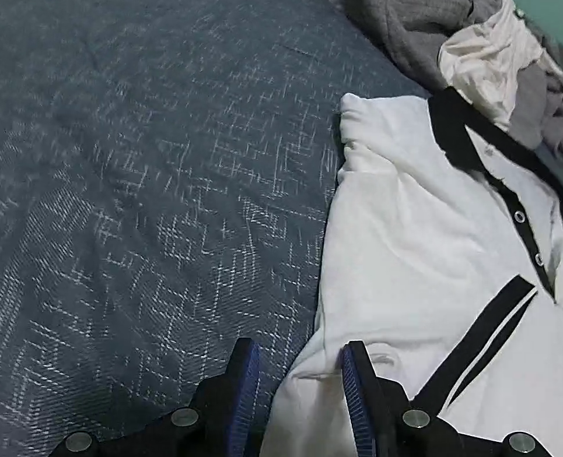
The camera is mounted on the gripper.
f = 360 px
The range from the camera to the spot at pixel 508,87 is 46.8 cm.
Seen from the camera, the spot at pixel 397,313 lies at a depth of 16.4 cm.
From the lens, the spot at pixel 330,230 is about 18.4 cm away.
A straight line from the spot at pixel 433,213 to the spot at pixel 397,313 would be 8.5 cm long.
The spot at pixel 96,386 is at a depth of 10.5 cm.
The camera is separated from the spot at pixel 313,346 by 14.3 cm.
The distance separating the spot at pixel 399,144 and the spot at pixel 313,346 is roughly 16.3 cm.
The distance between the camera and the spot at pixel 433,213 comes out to 21.8 cm.
